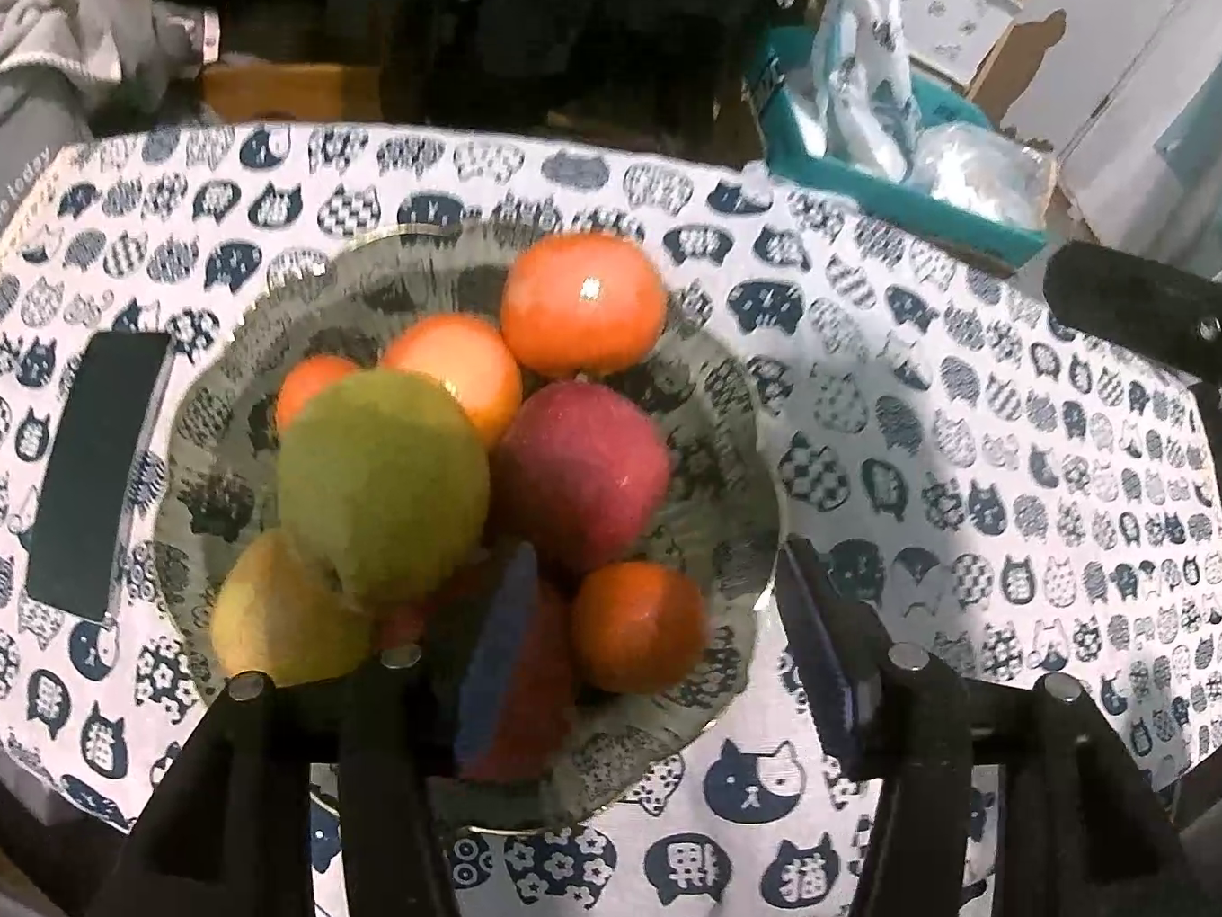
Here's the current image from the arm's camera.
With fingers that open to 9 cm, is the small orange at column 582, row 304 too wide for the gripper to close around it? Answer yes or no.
No.

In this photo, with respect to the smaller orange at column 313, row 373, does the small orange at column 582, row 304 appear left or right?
Right.

